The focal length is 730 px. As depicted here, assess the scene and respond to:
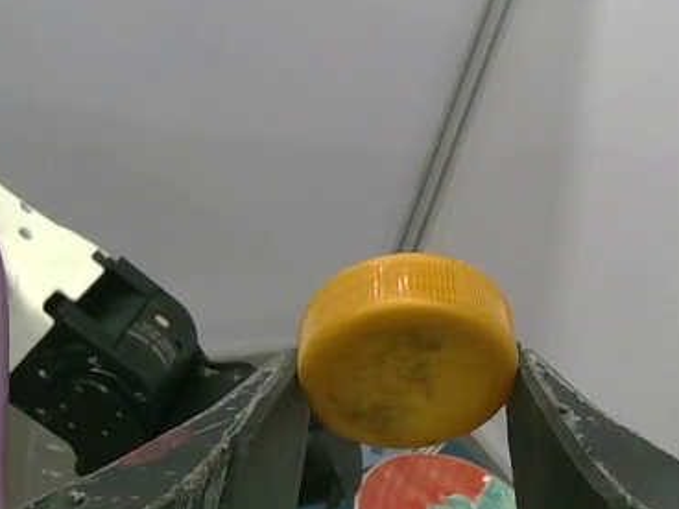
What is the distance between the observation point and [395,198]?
1.029m

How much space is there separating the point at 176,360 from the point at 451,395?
0.811ft

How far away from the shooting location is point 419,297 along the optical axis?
12.2cm

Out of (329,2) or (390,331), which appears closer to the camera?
(390,331)

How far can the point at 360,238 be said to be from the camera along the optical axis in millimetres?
1040

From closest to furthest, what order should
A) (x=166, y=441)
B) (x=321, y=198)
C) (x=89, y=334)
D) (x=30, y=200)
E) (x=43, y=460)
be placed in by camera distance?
(x=166, y=441) < (x=89, y=334) < (x=43, y=460) < (x=30, y=200) < (x=321, y=198)

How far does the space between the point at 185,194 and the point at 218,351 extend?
0.217 meters

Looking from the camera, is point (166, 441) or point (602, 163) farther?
point (602, 163)

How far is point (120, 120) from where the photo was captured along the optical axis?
31.18 inches

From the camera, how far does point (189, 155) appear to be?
0.849 m

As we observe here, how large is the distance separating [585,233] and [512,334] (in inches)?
29.34

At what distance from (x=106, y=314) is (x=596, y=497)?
0.311 meters

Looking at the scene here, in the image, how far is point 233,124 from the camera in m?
0.853

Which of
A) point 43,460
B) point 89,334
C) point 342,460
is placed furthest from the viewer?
point 43,460

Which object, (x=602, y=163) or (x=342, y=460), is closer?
(x=342, y=460)

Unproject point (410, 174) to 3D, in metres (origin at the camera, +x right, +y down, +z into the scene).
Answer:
(0.101, -0.113, 1.016)

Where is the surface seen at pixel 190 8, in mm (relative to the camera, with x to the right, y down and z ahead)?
(-149, -251, 761)

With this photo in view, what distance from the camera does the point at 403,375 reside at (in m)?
0.130

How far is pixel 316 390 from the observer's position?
134 millimetres

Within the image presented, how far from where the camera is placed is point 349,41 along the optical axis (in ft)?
2.831

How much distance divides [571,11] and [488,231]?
29.5 cm

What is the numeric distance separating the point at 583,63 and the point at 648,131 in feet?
0.409

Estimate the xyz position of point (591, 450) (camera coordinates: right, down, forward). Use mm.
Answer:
(32, 25, 88)
